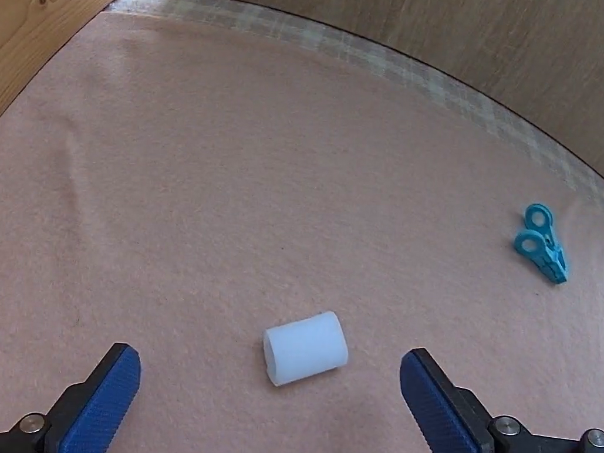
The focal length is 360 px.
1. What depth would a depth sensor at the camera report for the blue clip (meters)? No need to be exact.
0.17m
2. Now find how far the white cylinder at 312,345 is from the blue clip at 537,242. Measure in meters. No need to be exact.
0.15m
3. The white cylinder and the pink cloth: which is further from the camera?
the pink cloth
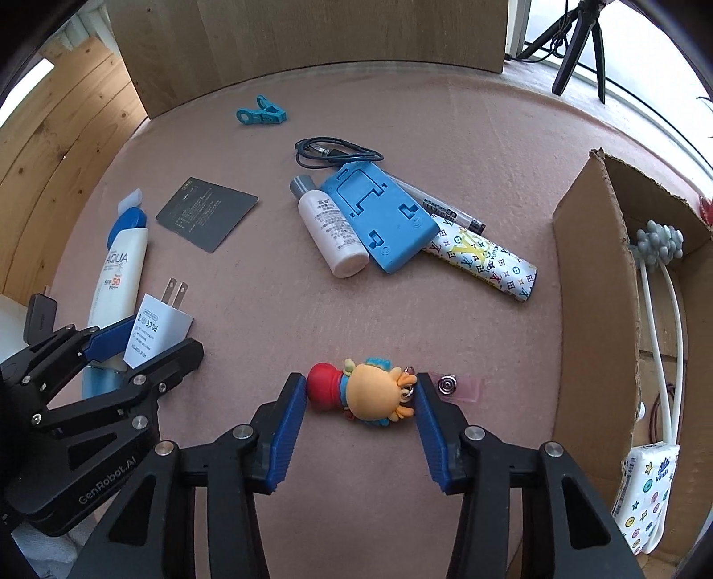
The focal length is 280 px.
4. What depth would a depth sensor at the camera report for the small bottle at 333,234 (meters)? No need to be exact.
0.13m
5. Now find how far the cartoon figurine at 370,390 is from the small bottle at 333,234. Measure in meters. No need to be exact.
0.08m
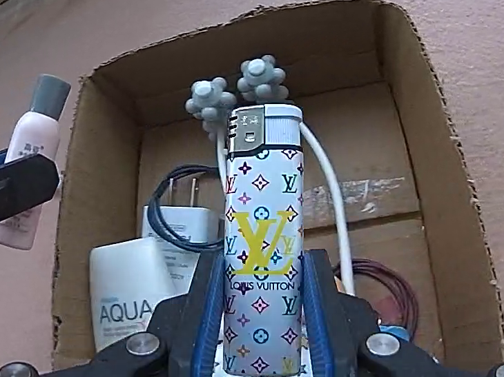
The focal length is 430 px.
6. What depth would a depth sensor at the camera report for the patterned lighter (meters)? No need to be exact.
0.13m
